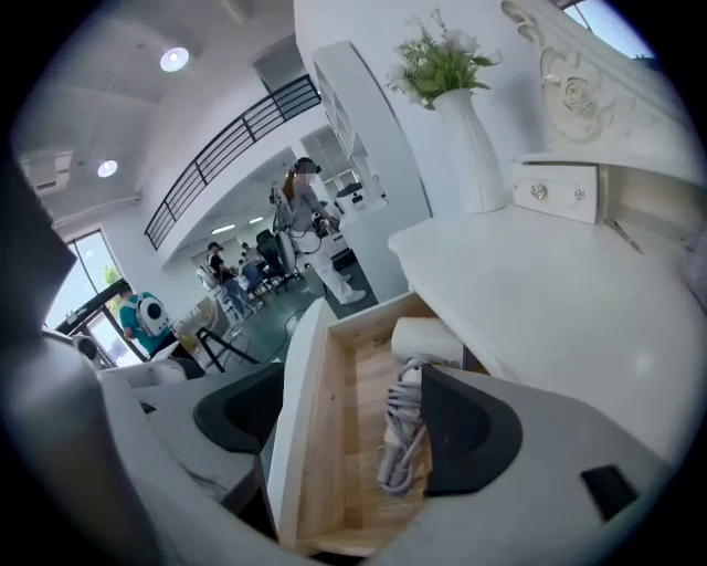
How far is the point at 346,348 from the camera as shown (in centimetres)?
33.0

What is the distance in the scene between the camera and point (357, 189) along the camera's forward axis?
225.8 centimetres

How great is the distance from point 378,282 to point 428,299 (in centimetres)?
105.8

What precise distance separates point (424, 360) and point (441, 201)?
937mm

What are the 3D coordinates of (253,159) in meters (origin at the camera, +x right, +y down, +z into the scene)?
(-1.972, -2.418, 2.552)

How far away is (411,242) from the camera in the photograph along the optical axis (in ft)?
1.012

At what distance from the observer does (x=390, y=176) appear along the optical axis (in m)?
0.901

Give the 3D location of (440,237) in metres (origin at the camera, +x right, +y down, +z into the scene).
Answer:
(0.155, -0.081, 0.272)

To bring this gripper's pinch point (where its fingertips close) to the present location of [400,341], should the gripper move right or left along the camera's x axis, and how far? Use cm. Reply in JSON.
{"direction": "right", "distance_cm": 7.4}

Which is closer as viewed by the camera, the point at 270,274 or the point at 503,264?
the point at 503,264

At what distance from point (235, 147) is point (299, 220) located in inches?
119.98

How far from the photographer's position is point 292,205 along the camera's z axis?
1353 millimetres

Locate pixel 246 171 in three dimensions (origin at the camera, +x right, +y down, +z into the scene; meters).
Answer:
(-2.144, -2.220, 2.647)

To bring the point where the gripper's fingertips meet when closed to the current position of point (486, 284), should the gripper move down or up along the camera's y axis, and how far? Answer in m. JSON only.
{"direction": "up", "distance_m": 0.051}

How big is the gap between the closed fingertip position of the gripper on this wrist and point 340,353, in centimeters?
22.4

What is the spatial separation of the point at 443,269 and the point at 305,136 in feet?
11.955

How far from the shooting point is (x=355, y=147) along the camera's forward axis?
1.154 meters

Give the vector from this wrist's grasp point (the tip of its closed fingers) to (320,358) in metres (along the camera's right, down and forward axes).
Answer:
(-0.043, 0.065, 0.134)

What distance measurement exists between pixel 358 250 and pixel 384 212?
304 millimetres

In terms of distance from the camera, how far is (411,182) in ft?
3.003

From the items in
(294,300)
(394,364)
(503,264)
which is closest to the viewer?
(503,264)

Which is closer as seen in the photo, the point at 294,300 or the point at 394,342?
the point at 394,342

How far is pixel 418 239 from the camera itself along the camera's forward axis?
308 mm

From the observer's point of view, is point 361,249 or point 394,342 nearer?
point 394,342

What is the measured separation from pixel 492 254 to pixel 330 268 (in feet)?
4.775

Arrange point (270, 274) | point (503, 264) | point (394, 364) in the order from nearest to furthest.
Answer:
point (503, 264)
point (394, 364)
point (270, 274)

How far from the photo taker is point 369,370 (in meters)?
0.274
